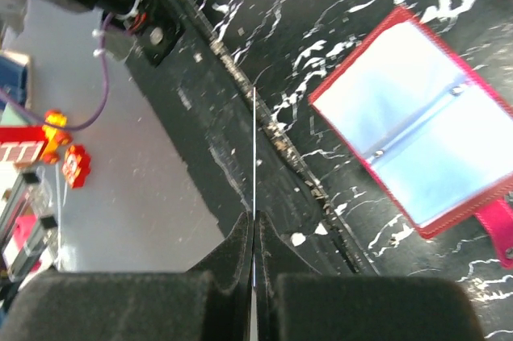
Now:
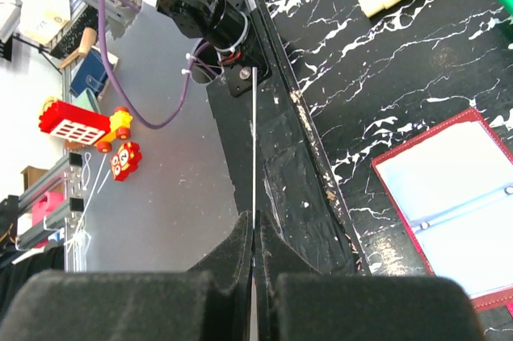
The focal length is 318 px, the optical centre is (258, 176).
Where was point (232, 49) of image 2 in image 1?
[133, 12]
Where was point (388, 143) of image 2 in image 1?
[322, 73]
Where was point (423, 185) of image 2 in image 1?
[367, 109]
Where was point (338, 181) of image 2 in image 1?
[283, 129]
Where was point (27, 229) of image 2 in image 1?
[15, 258]
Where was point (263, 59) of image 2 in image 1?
[170, 13]
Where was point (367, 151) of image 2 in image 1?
[303, 88]
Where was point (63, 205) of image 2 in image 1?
[37, 227]
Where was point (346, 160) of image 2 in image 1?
[285, 103]
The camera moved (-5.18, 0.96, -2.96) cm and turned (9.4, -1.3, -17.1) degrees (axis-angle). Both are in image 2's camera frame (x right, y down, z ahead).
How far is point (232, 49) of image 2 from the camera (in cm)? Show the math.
Match in image 1: (133, 12)
Lens distortion: small
Corrected for the turn = (133, 12) rotated by (-9.4, 1.3, 17.1) degrees = (192, 48)
Disparity in x = 192 - 232 = -40 px
Pixels from centre = 192 - 258 = -66 px
Depth = (focal length × move right - pixels from centre × move ahead) / disparity = (318 × (-5.18) - (-66) × (-2.96)) / (-40) = (-1647.24 - 195.36) / (-40) = -1842.6 / (-40) = 46.1 cm
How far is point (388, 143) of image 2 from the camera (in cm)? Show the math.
Match in image 1: (322, 73)
Lens distortion: small
Corrected for the turn = (322, 73) rotated by (-9.4, 1.3, 17.1) degrees = (346, 150)
Disparity in x = 346 - 388 = -42 px
Pixels from centre = 346 - 258 = 88 px
Depth = (focal length × move right - pixels from centre × move ahead) / disparity = (318 × (-5.18) - 88 × (-2.96)) / (-42) = (-1647.24 - (-260.48)) / (-42) = -1386.76 / (-42) = 33.0 cm
